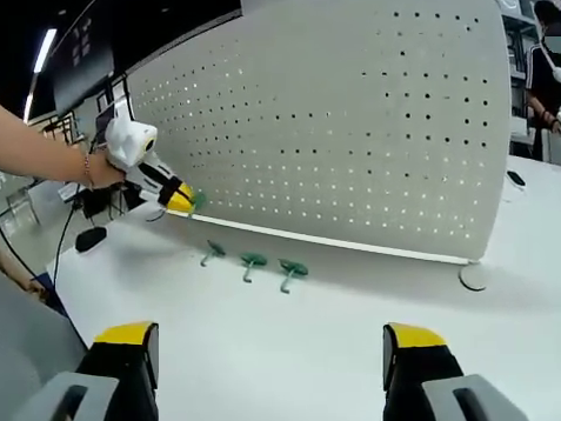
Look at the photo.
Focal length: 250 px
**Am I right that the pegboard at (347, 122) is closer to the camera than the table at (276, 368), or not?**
no

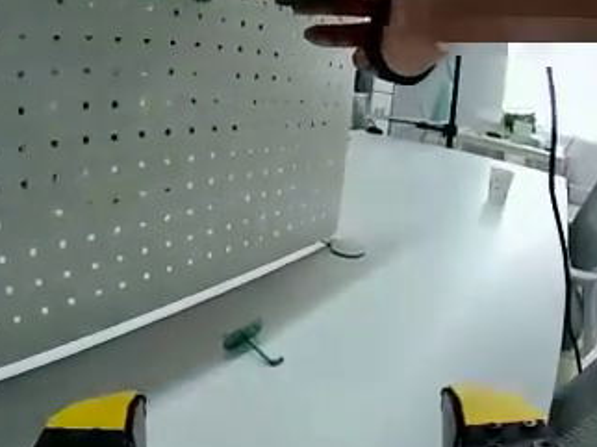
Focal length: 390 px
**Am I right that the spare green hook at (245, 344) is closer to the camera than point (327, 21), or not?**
yes

